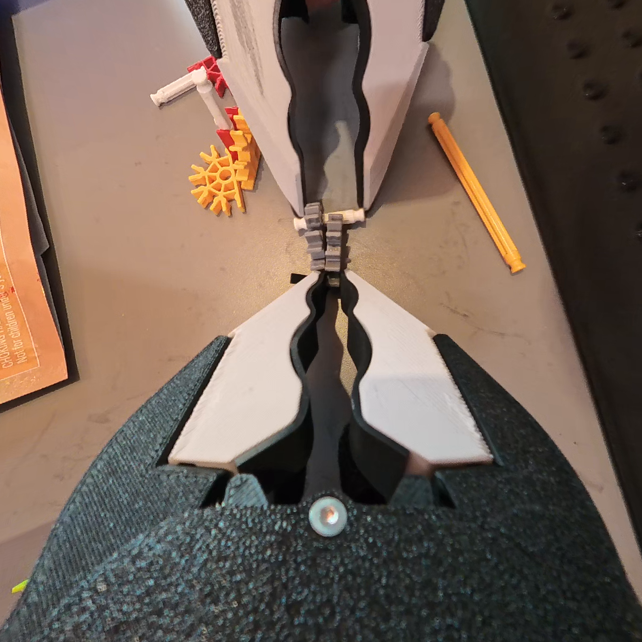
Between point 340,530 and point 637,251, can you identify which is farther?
point 637,251

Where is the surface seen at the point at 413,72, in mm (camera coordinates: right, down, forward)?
(34, -90, 113)

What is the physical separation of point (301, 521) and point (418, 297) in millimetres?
114

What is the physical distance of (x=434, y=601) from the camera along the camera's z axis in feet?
0.143

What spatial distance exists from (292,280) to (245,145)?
6.7 cm

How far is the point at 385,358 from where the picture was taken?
87 mm

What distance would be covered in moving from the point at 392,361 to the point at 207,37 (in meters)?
0.121

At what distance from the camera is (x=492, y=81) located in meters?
0.156

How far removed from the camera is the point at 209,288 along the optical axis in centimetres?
16.1

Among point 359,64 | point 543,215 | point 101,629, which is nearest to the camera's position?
point 101,629

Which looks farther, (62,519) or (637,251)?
(637,251)

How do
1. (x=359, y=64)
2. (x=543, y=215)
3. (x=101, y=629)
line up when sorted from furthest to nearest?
(x=543, y=215) > (x=359, y=64) > (x=101, y=629)

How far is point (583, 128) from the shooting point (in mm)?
128

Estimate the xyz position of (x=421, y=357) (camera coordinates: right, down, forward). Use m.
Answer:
(0.027, 0.010, 0.087)

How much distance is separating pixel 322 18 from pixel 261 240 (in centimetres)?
13.2

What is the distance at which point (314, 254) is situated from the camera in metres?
0.138

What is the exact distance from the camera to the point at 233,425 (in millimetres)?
72

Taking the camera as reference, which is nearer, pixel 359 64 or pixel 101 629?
pixel 101 629

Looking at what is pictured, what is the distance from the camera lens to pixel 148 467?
0.065 m

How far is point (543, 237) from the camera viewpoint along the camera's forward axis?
14.2 centimetres

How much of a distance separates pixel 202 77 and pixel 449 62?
0.126 metres

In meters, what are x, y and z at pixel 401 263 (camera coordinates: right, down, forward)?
(0.038, -0.027, 0.151)

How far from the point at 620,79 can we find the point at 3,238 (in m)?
0.288
